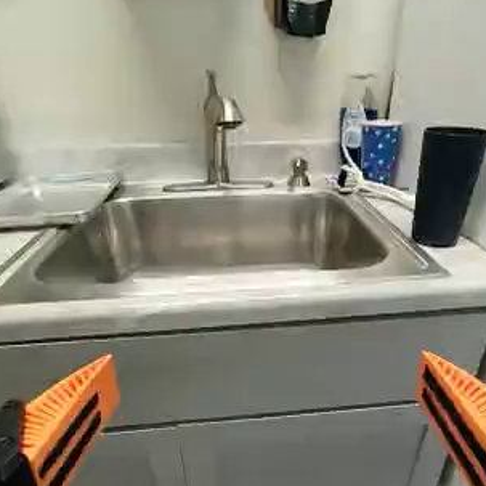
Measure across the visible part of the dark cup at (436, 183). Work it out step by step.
True span ≈ 7.7 cm
Endpoints: (417, 181), (472, 189)
Apparent span = √((472 − 417)² + (189 − 181)²) = 56 px
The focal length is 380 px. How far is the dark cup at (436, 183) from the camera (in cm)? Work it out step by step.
Depth = focal length × true span / apparent span = 380 × 7.7 / 56 = 52.2 cm
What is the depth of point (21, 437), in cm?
12.0
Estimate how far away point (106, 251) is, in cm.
81.8
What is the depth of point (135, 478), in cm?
60.2
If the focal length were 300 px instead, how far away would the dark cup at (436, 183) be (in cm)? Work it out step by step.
Depth = focal length × true span / apparent span = 300 × 7.7 / 56 = 41.2 cm
